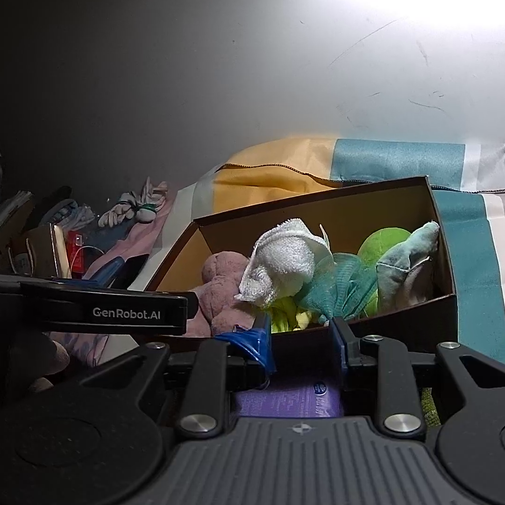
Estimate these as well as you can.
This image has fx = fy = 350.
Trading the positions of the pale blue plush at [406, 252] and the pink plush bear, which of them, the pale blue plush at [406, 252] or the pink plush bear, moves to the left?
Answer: the pale blue plush
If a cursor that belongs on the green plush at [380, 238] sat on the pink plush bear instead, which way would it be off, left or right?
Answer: left
